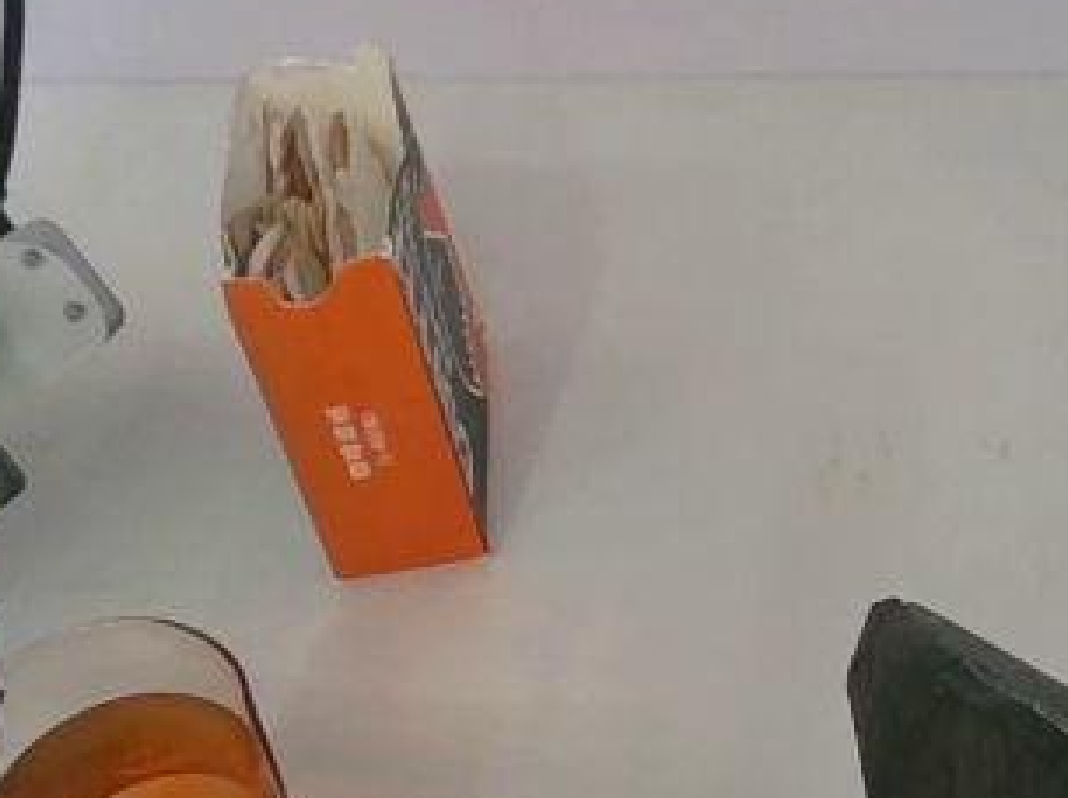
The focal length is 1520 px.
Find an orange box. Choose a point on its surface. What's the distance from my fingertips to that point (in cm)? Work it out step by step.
Where the fingertips would meet: pixel (423, 630), depth ~ 14.9 cm
Orange box: pixel (348, 302), depth ~ 43.9 cm
Ahead = object depth - fingertip depth = 43.9 - 14.9 = 29.0 cm
Right of the fingertips ~ -2.5 cm
Down from the fingertips ~ -6.2 cm
Total distance = sqrt(ahead**2 + right**2 + down**2) = sqrt(29.0**2 + (-2.5)**2 + (-6.2)**2) = 29.8 cm
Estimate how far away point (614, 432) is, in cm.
54.8
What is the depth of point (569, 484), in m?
0.534
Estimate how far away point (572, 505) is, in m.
0.525
